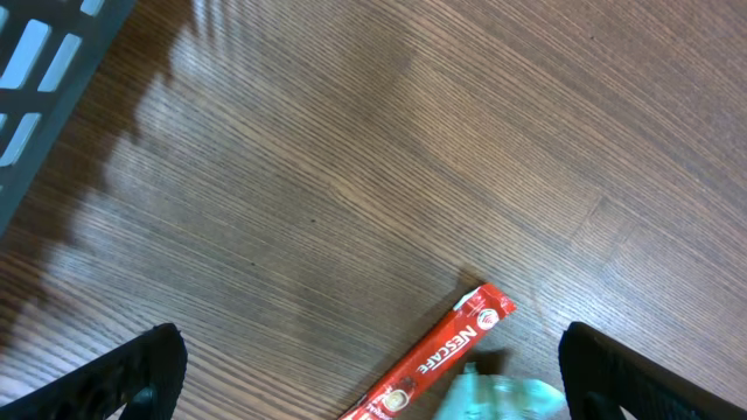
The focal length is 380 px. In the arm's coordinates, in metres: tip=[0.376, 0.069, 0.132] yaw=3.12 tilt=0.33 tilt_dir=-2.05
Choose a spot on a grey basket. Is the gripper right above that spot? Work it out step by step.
Grey basket: at (58, 33)
Going straight down, the gripper lands at: (338, 227)
Offset right in the image ≈ -0.109 m
Offset up in the image ≈ 0.091 m
Image right, in the arm's axes = (cos(yaw), sin(yaw)) = (cos(3.12), sin(3.12)) = (-1.000, 0.022)
Image up, in the arm's axes = (-sin(yaw), cos(yaw)) = (-0.022, -1.000)
Move = offset right × image right + offset up × image up = -0.109 × (-1.000, 0.022) + 0.091 × (-0.022, -1.000) = (0.107, -0.093) m
New position = tip + move = (0.376, 0.069) + (0.107, -0.093) = (0.483, -0.024) m
Length of the move = √(0.107² + (-0.093)²) = 0.142 m
Lined up (within 0.02 m)? 0.142 ≥ 0.02, so no
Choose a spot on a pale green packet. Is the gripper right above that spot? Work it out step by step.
Pale green packet: at (486, 397)
Going straight down, the gripper lands at: (338, 227)
Offset right in the image ≈ 0.100 m
Offset up in the image ≈ -0.119 m
Image right, in the arm's axes = (cos(yaw), sin(yaw)) = (cos(3.12), sin(3.12)) = (-1.000, 0.022)
Image up, in the arm's axes = (-sin(yaw), cos(yaw)) = (-0.022, -1.000)
Move = offset right × image right + offset up × image up = 0.100 × (-1.000, 0.022) + (-0.119) × (-0.022, -1.000) = (-0.097, 0.121) m
New position = tip + move = (0.376, 0.069) + (-0.097, 0.121) = (0.279, 0.190) m
Length of the move = √((-0.097)² + 0.121²) = 0.155 m
Lined up (within 0.02 m)? 0.155 ≥ 0.02, so no
